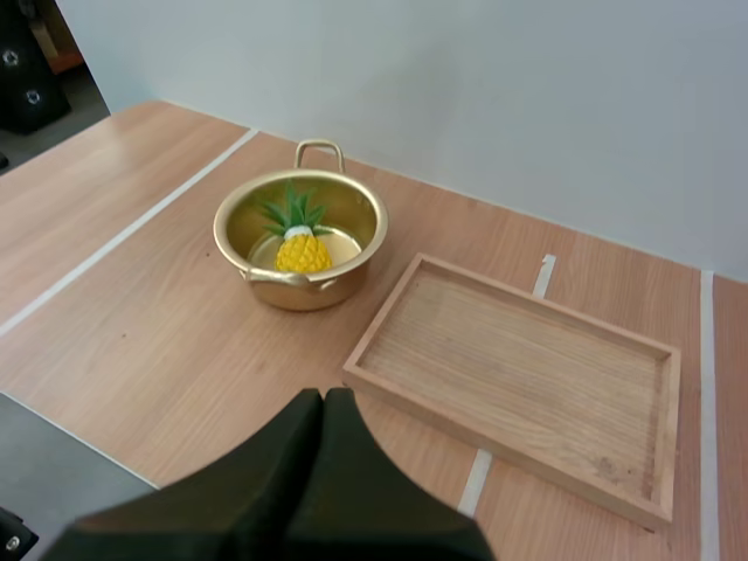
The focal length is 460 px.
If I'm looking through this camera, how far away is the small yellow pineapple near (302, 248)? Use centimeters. 43.8 cm
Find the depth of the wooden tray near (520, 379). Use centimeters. 39.9 cm
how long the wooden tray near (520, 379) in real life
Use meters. 0.260 m
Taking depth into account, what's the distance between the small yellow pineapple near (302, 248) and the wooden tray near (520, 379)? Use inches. 9.2 in
